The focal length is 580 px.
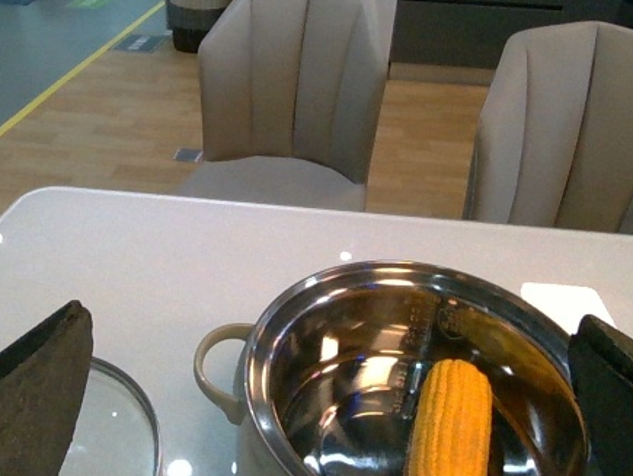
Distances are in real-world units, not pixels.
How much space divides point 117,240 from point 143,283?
9.4 centimetres

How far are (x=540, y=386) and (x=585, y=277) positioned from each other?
1.218 feet

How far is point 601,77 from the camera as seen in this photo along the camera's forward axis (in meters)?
1.121

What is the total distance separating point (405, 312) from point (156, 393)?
24.0 cm

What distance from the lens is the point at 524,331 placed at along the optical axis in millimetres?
435

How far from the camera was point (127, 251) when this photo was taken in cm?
71.2

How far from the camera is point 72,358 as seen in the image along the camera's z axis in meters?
0.089

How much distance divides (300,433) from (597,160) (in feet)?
3.209

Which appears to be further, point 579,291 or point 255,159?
point 255,159

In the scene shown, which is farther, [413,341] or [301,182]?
[301,182]

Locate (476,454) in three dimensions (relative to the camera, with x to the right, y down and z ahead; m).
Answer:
(0.105, 0.143, 0.400)

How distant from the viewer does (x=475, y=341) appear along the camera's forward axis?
46.2cm

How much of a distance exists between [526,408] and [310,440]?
15.8 cm

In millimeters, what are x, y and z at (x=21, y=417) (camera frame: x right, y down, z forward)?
(-39, 24, 75)

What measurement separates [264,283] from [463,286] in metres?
0.282

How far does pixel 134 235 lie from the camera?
29.19 inches

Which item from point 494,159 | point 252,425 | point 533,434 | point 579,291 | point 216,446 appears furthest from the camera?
point 494,159

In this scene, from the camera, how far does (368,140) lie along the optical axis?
4.749 feet

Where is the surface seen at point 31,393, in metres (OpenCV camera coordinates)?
(-0.039, 0.021, 0.077)

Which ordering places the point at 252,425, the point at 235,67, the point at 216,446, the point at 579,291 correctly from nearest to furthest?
the point at 252,425, the point at 216,446, the point at 579,291, the point at 235,67

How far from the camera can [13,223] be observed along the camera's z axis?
739 millimetres

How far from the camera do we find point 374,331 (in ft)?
1.546

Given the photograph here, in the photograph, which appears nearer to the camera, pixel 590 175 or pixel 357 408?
pixel 357 408
